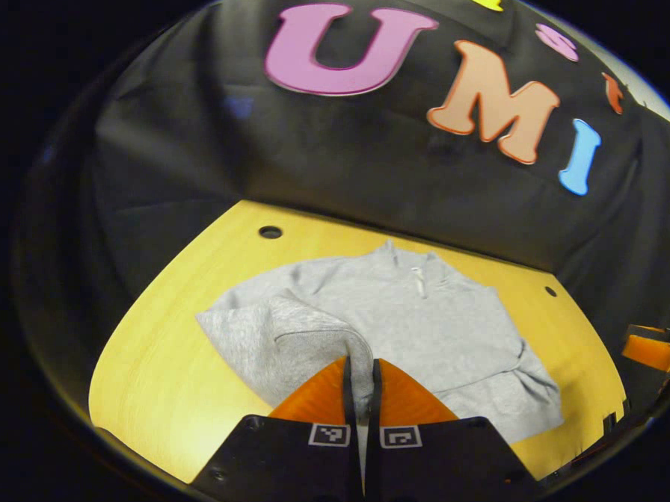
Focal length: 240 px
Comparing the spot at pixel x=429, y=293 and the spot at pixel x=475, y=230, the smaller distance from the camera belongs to the spot at pixel x=429, y=293.
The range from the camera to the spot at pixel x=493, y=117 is 351 millimetres.
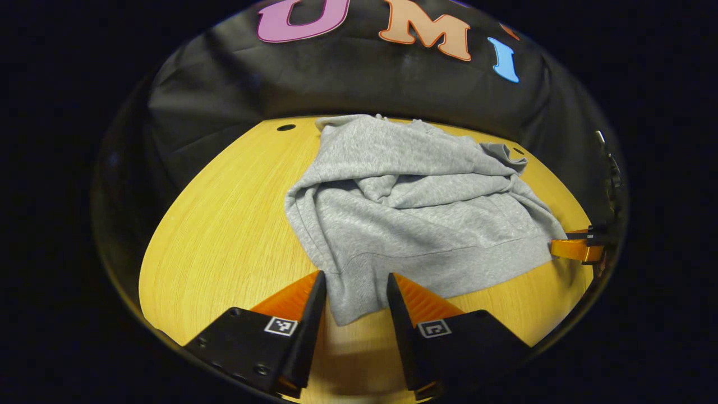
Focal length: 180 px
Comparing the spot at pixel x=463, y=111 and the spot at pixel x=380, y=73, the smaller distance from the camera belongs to the spot at pixel x=380, y=73.
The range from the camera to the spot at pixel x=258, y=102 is 432 millimetres.
